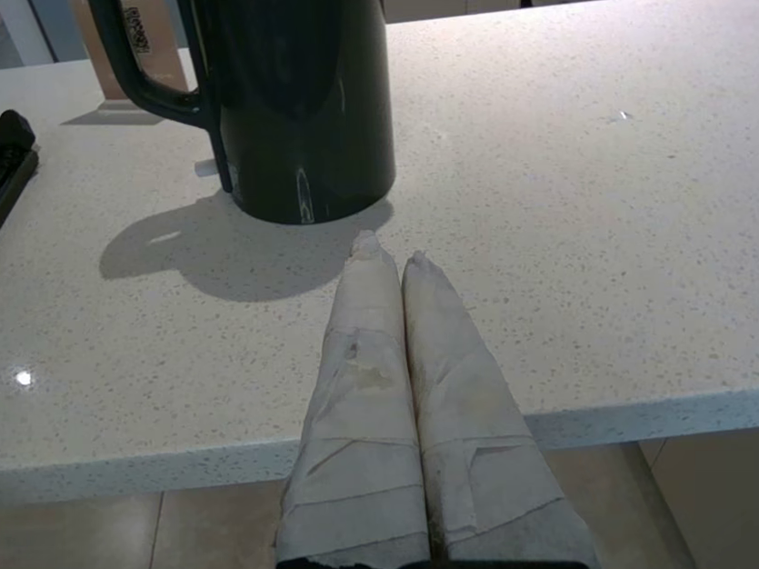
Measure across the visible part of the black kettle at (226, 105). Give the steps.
True span: about 18.1 cm
Edge pixels: (136, 105), (391, 105)
Span in the image = 391 - 136 = 255 px
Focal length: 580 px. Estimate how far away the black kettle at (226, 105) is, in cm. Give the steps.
Distance from the camera = focal length * true span / span in the image = 580 * 18.1 / 255 = 41.2 cm
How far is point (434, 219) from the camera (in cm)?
43.6
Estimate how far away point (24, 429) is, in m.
0.333
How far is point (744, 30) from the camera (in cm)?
61.8
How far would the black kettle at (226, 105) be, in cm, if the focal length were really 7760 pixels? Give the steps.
Distance from the camera = focal length * true span / span in the image = 7760 * 18.1 / 255 = 550.8 cm
